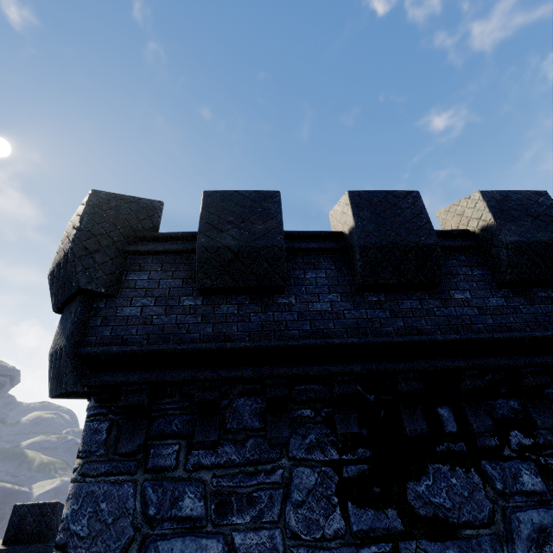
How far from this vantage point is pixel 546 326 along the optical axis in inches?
176

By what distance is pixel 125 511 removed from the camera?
353 centimetres

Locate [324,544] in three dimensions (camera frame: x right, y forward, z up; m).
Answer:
(0.60, 3.47, -3.37)

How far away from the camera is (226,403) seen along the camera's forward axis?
13.7ft

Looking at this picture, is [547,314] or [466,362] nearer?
[466,362]

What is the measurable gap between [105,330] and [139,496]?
7.39 feet

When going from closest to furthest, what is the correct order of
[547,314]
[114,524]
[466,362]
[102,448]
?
[114,524], [102,448], [466,362], [547,314]

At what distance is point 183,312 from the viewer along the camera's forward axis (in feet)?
14.1

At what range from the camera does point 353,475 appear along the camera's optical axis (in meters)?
3.82

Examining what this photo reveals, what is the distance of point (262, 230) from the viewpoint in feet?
14.6

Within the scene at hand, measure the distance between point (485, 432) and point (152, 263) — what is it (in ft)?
18.7

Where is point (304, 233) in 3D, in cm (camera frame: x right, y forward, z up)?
(52, 513, 79)

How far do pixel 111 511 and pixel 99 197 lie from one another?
4.59 m

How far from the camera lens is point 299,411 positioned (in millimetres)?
4160

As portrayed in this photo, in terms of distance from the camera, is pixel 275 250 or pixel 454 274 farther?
pixel 454 274

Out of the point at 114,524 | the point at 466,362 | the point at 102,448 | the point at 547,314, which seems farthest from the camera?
the point at 547,314

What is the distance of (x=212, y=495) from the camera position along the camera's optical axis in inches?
143

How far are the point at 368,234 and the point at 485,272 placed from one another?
2314 millimetres

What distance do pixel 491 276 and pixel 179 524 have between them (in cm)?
606

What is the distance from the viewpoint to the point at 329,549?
345 centimetres

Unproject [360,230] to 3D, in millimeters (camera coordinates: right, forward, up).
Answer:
(1387, 4551, 761)

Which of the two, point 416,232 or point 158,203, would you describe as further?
point 158,203

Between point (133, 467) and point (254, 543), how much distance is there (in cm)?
185
